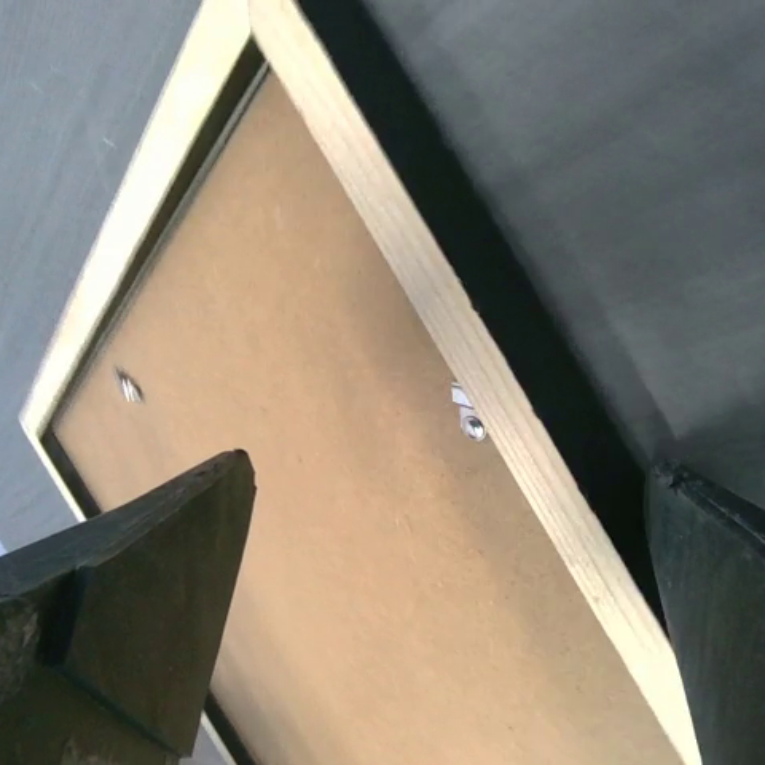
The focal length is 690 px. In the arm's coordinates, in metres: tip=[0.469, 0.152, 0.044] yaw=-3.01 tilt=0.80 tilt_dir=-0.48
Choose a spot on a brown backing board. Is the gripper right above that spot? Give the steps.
Brown backing board: at (418, 649)
Where the gripper would land: (493, 443)
Offset right in the image ≈ -0.037 m
Offset up in the image ≈ -0.100 m
Image right, in the arm's axes = (cos(yaw), sin(yaw)) = (cos(-3.01), sin(-3.01)) = (-0.991, -0.131)
Image up, in the arm's axes = (-sin(yaw), cos(yaw)) = (0.131, -0.991)
Move = offset right × image right + offset up × image up = -0.037 × (-0.991, -0.131) + (-0.100) × (0.131, -0.991) = (0.024, 0.104) m
Goal = tip + move = (0.469, 0.152) + (0.024, 0.104) = (0.493, 0.256) m
Distance to move = √(0.024² + 0.104²) = 0.107 m
Lined up (within 0.02 m)? 0.107 ≥ 0.02, so no
